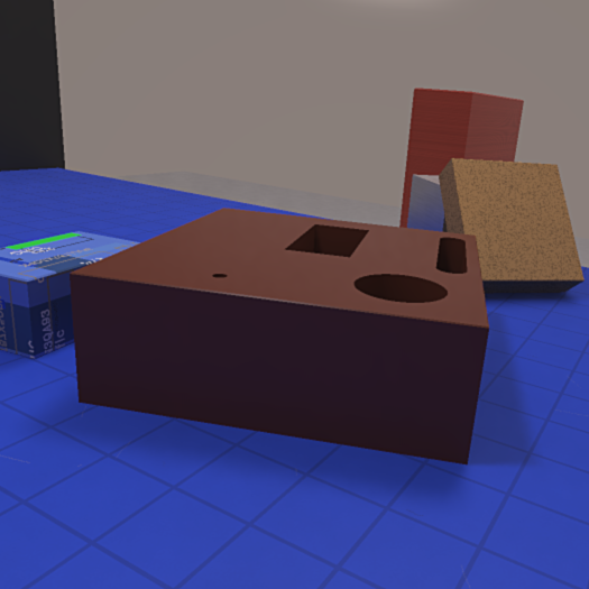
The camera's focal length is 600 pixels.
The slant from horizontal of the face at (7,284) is 90°.
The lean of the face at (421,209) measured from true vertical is 0°.
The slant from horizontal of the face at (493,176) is 52°.
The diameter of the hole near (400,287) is 41 mm.
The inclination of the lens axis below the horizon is 18°.
